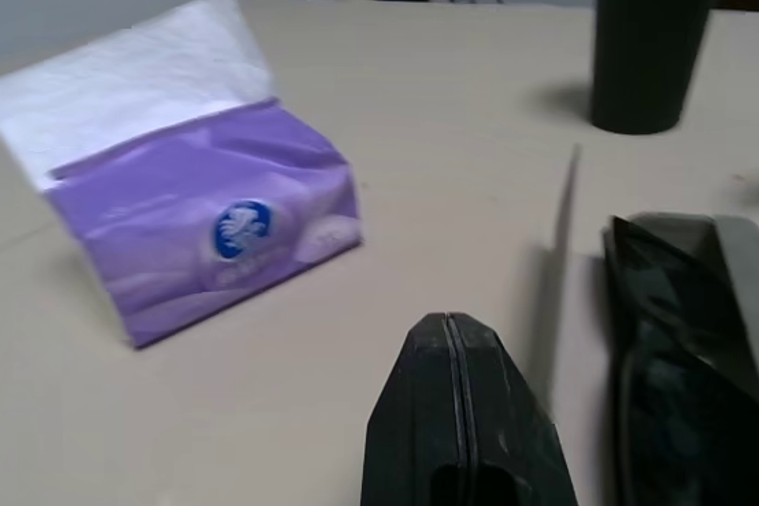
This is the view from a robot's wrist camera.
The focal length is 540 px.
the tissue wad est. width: 0.109 metres
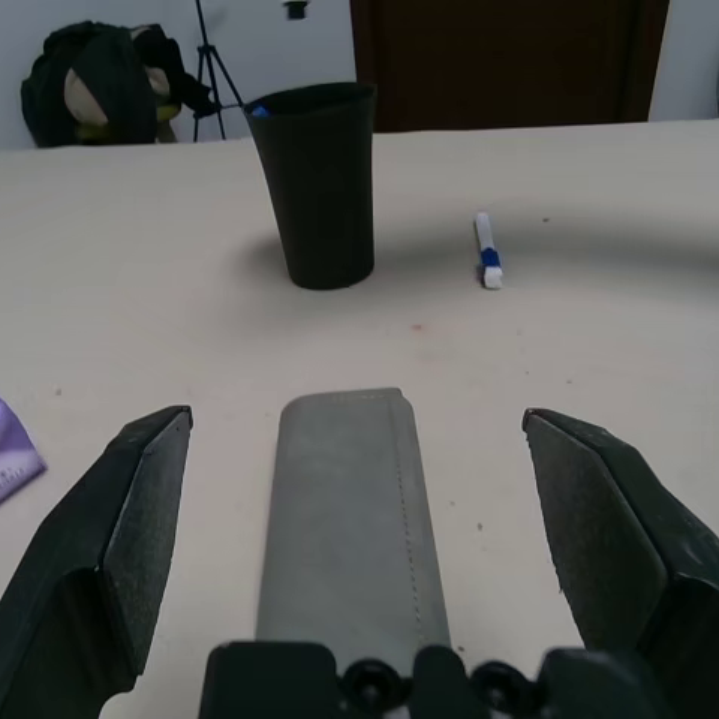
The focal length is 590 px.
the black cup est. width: 0.062 metres
